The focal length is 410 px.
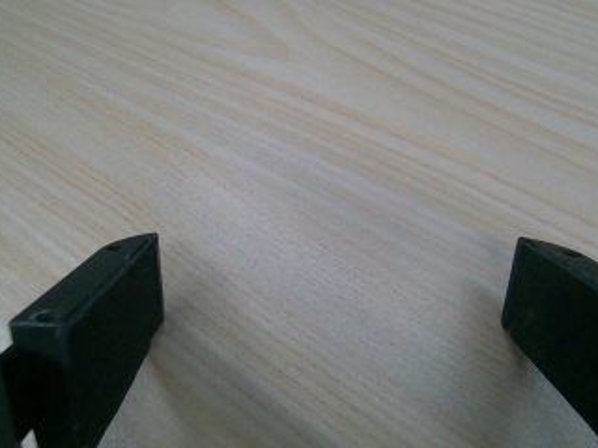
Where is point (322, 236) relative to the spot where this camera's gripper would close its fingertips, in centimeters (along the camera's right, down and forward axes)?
(0.0, -0.3, 0.7)

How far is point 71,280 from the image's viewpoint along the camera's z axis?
6.7 cm

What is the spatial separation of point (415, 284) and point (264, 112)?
2.95 inches

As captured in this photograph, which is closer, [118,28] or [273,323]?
[273,323]

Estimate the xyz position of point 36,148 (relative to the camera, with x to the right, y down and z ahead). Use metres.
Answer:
(-0.088, -0.025, 0.133)

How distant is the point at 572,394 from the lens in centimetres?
7.1

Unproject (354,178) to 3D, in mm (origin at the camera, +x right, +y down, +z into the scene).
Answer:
(17, -14, 127)

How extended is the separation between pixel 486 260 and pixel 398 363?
0.129 ft

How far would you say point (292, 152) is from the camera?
0.132 meters

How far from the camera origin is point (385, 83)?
0.145 meters

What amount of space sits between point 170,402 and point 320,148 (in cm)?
8.5

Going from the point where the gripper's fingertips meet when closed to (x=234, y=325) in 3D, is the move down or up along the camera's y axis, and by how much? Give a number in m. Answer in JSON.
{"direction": "down", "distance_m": 0.021}

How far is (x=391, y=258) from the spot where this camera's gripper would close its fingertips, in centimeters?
2.0

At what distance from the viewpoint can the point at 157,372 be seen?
103 millimetres

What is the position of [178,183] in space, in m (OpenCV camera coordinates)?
(-0.038, -0.013, 0.127)

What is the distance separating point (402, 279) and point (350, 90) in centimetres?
7.0

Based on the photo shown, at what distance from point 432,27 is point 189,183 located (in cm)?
11.2

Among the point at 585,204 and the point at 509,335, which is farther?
the point at 585,204

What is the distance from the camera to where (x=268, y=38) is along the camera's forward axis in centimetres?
15.5

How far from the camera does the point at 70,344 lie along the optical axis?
57 millimetres

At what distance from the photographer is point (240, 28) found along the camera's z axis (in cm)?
15.8

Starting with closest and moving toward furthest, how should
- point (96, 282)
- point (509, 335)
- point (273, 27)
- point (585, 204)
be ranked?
point (96, 282)
point (509, 335)
point (585, 204)
point (273, 27)

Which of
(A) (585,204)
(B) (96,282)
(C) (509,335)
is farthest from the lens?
(A) (585,204)

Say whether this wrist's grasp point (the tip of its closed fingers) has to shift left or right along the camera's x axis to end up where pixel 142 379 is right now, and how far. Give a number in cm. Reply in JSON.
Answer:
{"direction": "left", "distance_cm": 4.7}

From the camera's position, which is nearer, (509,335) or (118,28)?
(509,335)

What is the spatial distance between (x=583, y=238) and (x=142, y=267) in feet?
0.395

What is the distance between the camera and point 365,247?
11.8cm
